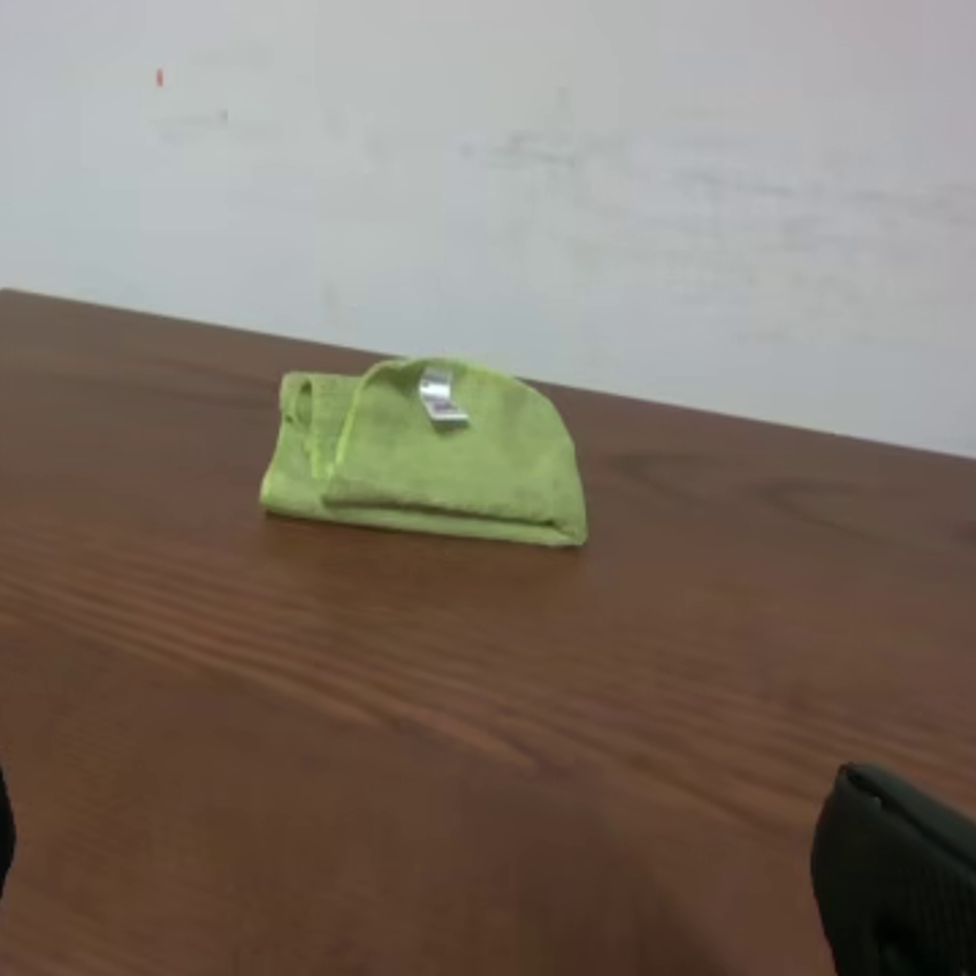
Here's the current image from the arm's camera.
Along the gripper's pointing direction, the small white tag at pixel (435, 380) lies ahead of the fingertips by 40.5cm.
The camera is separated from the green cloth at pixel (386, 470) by 45.5cm.
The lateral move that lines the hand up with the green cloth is 1.2cm to the left.
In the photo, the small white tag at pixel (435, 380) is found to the right of the gripper.
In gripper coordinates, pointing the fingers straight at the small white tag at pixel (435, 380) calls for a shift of 1.4cm to the right and 9.3cm down.
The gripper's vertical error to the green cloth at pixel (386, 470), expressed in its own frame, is 12.0cm down.
